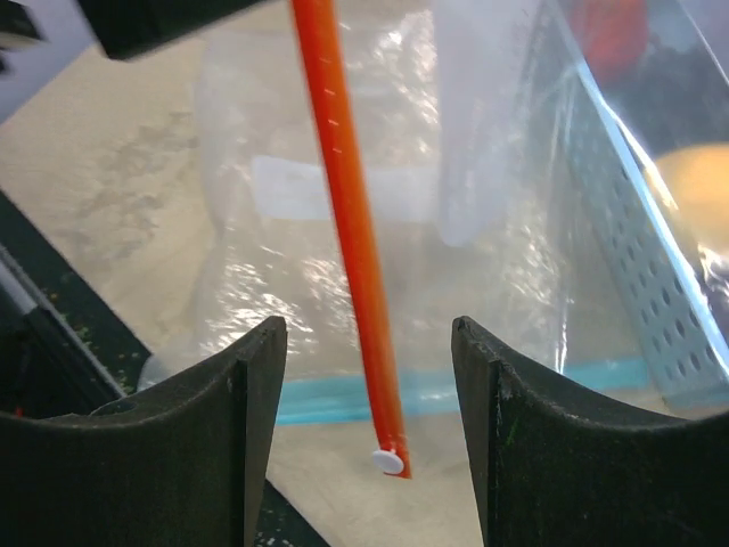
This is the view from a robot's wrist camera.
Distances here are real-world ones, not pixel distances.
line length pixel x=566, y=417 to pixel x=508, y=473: 0.03 meters
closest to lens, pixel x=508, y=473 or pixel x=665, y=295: pixel x=508, y=473
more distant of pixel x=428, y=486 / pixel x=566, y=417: pixel x=428, y=486
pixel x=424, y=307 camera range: 0.26 meters
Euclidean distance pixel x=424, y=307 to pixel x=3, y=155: 0.44 meters
